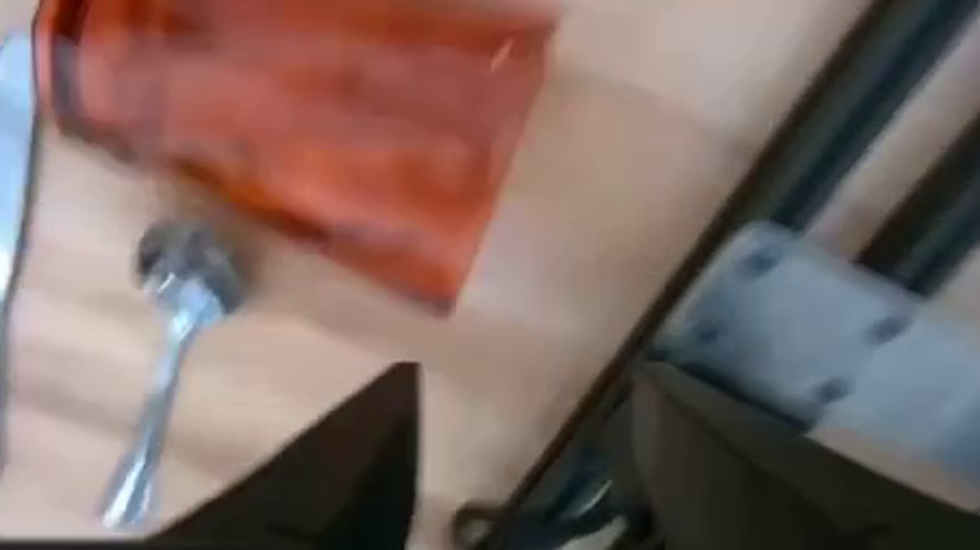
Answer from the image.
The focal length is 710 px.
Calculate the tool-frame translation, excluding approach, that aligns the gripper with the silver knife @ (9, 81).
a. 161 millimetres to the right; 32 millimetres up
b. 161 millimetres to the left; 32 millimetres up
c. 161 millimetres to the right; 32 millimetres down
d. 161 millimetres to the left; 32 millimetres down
b. 161 millimetres to the left; 32 millimetres up

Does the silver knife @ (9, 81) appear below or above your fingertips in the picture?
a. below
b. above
b. above

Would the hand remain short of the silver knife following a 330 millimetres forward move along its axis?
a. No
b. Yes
a. No

